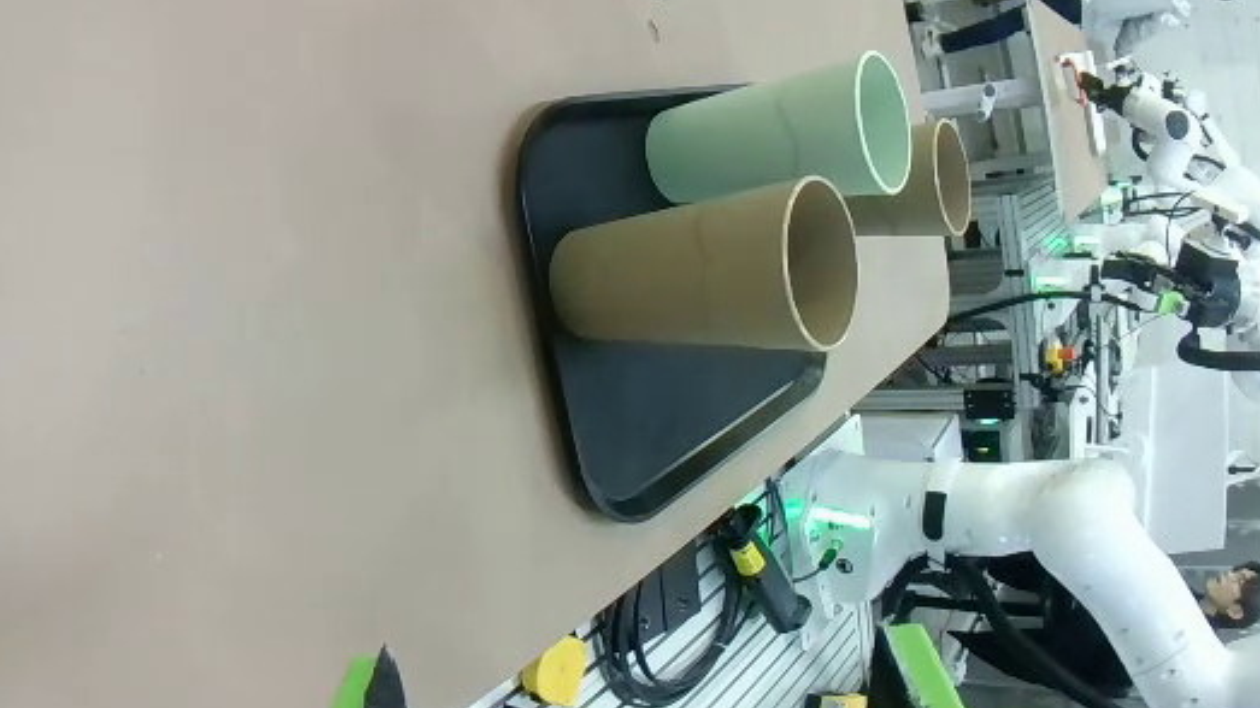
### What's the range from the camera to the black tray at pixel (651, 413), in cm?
approx. 57.2 cm

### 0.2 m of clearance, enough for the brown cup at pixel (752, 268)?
yes

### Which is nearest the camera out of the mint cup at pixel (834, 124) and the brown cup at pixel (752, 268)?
the brown cup

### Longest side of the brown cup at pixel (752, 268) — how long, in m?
approx. 0.170 m

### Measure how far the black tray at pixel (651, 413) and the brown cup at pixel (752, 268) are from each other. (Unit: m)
approx. 0.194 m

